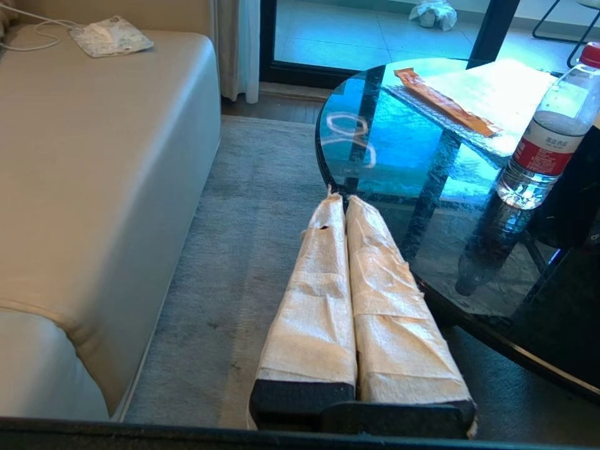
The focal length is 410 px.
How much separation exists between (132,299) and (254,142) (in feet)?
3.298

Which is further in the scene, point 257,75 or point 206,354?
point 257,75

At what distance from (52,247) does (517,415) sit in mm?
862

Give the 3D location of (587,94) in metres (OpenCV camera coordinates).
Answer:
(0.330, -0.151, 0.461)

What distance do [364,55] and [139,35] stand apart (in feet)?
4.321

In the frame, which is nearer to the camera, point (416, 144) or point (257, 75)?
point (416, 144)

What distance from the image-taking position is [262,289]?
97.4 cm

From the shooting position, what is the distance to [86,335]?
432 mm

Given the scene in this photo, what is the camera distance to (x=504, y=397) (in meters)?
0.819

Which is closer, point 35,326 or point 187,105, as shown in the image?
point 35,326

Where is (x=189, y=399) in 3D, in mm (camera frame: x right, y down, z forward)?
(-210, 331, 761)

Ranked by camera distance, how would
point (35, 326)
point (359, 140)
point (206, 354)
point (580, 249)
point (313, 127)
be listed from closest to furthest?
1. point (35, 326)
2. point (580, 249)
3. point (359, 140)
4. point (206, 354)
5. point (313, 127)

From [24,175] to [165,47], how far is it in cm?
46.7

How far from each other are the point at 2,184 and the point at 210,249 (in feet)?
1.878

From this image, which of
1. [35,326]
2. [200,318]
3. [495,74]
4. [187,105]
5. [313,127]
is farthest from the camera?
[313,127]

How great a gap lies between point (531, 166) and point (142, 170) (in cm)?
52.4

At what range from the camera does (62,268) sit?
16.98 inches

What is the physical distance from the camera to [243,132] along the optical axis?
4.951ft

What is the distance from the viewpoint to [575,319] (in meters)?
0.427

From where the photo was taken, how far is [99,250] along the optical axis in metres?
0.463

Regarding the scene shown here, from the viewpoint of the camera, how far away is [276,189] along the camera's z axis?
1.272 m

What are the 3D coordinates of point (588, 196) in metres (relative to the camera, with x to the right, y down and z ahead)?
(0.435, -0.043, 0.604)

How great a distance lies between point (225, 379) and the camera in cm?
79.7
